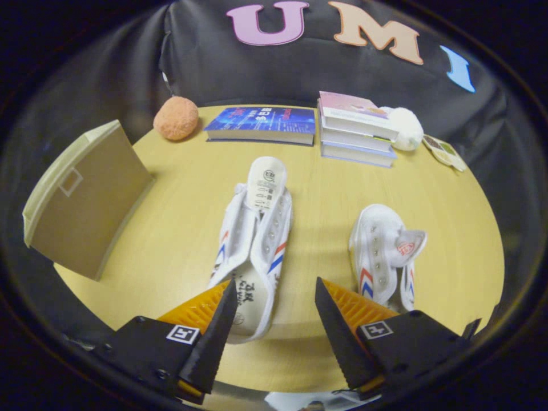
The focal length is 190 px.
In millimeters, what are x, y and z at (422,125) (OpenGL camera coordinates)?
(625, 402, -530)

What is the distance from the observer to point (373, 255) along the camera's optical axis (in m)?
0.183

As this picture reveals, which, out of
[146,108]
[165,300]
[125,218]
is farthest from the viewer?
[146,108]

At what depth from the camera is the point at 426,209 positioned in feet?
0.918

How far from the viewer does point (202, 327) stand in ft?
0.236

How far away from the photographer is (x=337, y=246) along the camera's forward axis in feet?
0.796

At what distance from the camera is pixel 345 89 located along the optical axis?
21.34 inches

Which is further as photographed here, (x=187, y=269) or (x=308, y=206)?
(x=308, y=206)

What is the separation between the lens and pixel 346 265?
224mm

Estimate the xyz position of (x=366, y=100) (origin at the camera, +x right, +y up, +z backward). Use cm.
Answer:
(27.3, 36.9, -42.7)

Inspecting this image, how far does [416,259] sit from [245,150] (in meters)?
0.405

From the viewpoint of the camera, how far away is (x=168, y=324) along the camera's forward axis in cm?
6.3

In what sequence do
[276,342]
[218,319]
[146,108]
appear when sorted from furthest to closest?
[146,108] → [276,342] → [218,319]

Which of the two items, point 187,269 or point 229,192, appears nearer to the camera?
point 187,269

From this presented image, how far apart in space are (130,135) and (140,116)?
0.339 feet

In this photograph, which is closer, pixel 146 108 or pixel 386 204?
pixel 386 204

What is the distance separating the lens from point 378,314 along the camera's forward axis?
0.077 m

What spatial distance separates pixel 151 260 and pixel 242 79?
772 mm

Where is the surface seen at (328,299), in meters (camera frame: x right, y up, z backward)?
(0.037, -0.073, -0.109)

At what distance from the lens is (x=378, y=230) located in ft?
0.650

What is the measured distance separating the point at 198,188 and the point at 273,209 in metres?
0.180

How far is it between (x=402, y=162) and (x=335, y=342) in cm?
45.8

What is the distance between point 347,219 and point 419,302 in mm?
196
